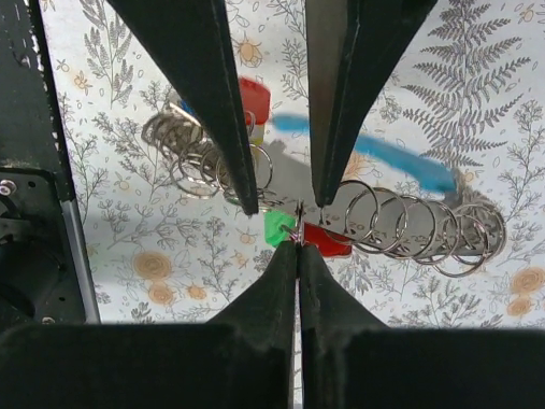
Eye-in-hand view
(1) Looking at this photo, is the spot at (276, 229) or the spot at (459, 9) farther from where the picture was taken? Use a full sentence.
Solution: Ranking the spot at (276, 229) and the spot at (459, 9) by depth, the farther comes out as the spot at (459, 9).
(2) So how far is the spot at (428, 57) from the spot at (37, 165)? Use a full sentence.
Solution: The real-world distance between the spot at (428, 57) and the spot at (37, 165) is approximately 13.6 inches.
(3) Which of the spot at (81, 131) and the spot at (392, 292) is at the front, depth-wise? Use a full sentence.
Solution: When the spot at (81, 131) and the spot at (392, 292) are compared by distance to the camera, the closer is the spot at (81, 131).
(4) Looking at this photo, what's the depth of the spot at (37, 165)? Tell me briefly.
Solution: The spot at (37, 165) sits 15.1 inches from the camera.
(5) Is the spot at (196, 314) more in the foreground than the spot at (428, 57)? Answer yes or no.
Solution: No
(6) Next, the distance between the spot at (81, 131) and the spot at (459, 9). Use a full sentence.
Solution: The real-world distance between the spot at (81, 131) and the spot at (459, 9) is approximately 12.5 inches.
(7) Distance of the spot at (392, 292) relative to the spot at (196, 314)? Use a full sentence.
Solution: The Euclidean distance from the spot at (196, 314) to the spot at (392, 292) measures 8.7 inches.
